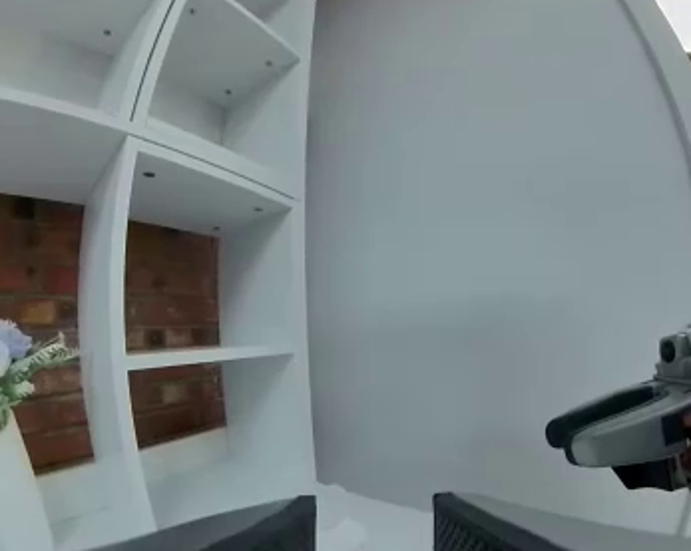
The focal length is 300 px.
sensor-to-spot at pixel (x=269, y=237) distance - 54.9 cm
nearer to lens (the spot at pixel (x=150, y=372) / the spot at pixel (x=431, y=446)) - the spot at pixel (x=150, y=372)
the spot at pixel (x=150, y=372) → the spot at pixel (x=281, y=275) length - 35.2 cm
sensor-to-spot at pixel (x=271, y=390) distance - 50.1 cm
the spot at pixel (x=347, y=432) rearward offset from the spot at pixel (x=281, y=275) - 26.3 cm
